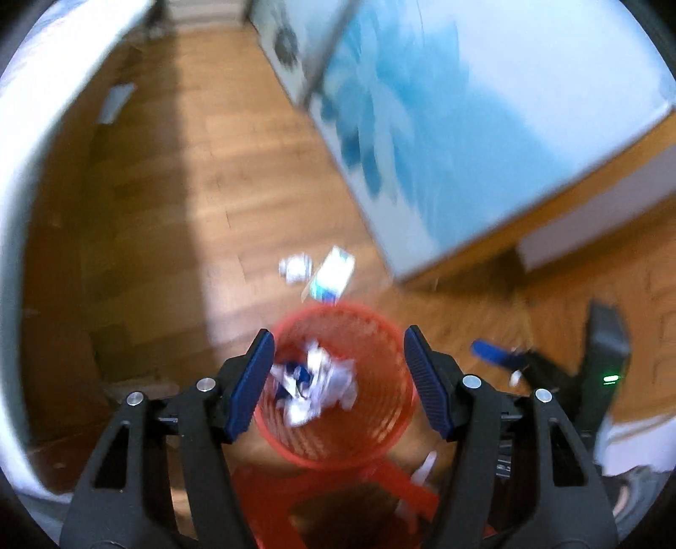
Between the spot at pixel (x=235, y=259) and the spot at pixel (x=424, y=308), which is further from where the shot was taken?
the spot at pixel (x=424, y=308)
What distance is the spot at pixel (x=433, y=314) from the camera at? Answer in cm. Roughly is fine.
79 centimeters
Which object has the greater depth, the spot at pixel (x=525, y=353) or the spot at pixel (x=445, y=293)?
the spot at pixel (x=445, y=293)
Depth reading at the spot at pixel (x=191, y=167)? Answer in cm. Roughly is fine.
64 centimeters
Tell me how far into the scene the spot at pixel (x=243, y=226) sits, measured from the camera. Answer in cm. Roughly is fine.
65 centimeters
how far is it the spot at pixel (x=191, y=167) to the spot at pixel (x=433, y=314)
Answer in cm. Roughly is fine.
88 centimeters
